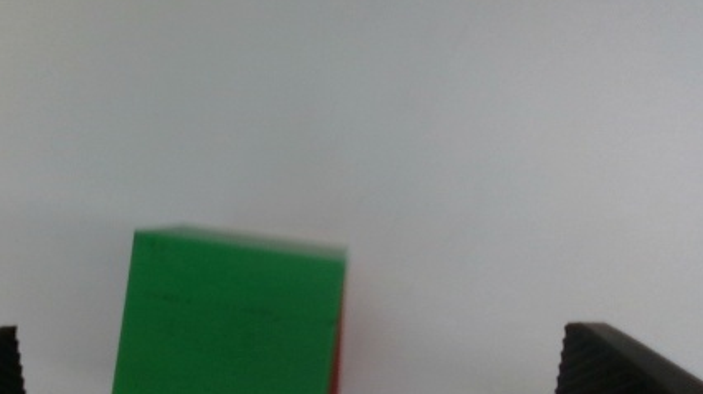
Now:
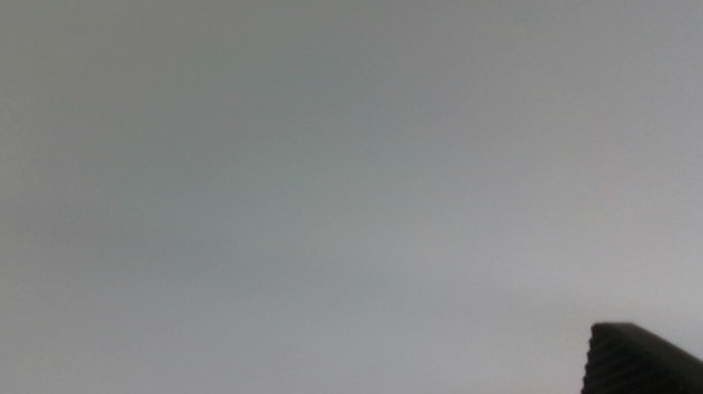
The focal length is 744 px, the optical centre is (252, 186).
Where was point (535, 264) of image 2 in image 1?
out of view
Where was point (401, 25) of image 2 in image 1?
out of view
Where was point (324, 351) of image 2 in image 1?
out of view
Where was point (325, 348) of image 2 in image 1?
out of view
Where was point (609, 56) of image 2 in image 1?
out of view
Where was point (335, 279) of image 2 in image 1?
out of view
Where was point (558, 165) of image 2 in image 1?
out of view
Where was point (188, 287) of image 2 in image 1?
out of view
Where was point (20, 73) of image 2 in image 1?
out of view
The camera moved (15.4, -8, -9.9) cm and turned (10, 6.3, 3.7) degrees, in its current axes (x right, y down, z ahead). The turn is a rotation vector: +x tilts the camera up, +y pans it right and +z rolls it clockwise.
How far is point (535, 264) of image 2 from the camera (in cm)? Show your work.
In image 1: out of view, so can't triangulate
Depth by eye: about 37.9 cm
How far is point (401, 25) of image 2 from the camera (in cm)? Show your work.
In image 1: out of view, so can't triangulate
Depth by eye: about 40.8 cm
